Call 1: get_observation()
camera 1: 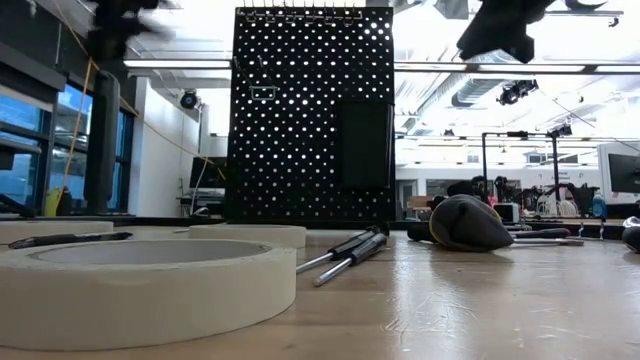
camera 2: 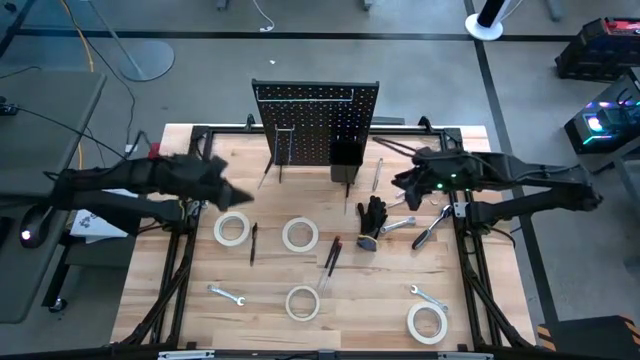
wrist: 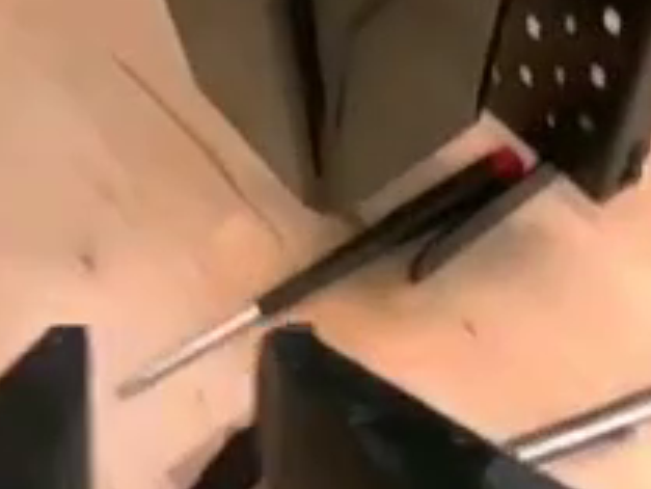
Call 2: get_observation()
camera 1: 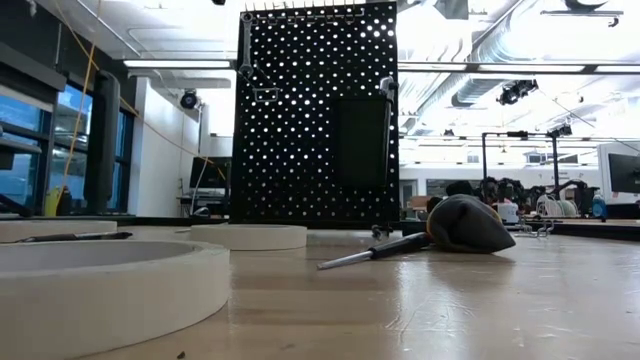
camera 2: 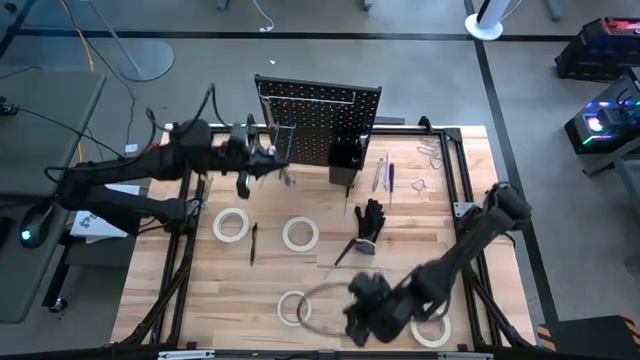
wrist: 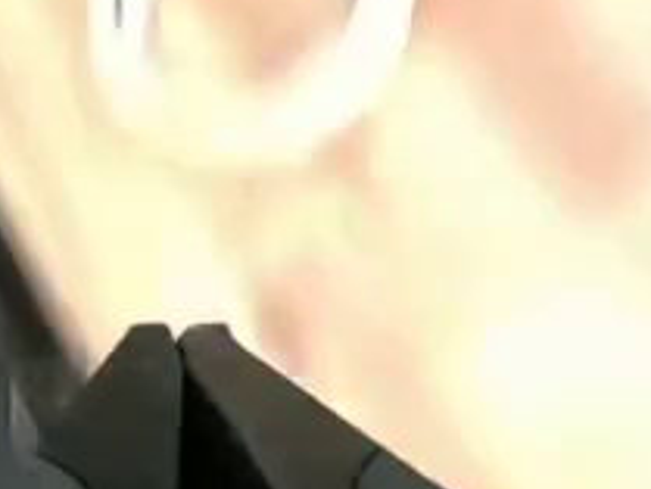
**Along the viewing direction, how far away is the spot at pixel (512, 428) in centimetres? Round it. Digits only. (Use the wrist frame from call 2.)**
28

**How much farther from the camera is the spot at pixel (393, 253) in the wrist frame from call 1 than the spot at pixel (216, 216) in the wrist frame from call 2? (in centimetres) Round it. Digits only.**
9

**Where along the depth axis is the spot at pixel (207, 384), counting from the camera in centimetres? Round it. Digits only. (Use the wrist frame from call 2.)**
9

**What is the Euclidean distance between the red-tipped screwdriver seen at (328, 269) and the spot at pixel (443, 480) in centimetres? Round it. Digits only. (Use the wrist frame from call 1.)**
31

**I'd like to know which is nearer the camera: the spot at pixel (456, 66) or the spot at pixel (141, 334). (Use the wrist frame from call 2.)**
spot at pixel (141, 334)

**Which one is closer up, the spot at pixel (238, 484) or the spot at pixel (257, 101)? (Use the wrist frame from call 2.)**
spot at pixel (238, 484)

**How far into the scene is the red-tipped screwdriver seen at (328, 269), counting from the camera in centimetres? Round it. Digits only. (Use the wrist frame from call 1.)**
39

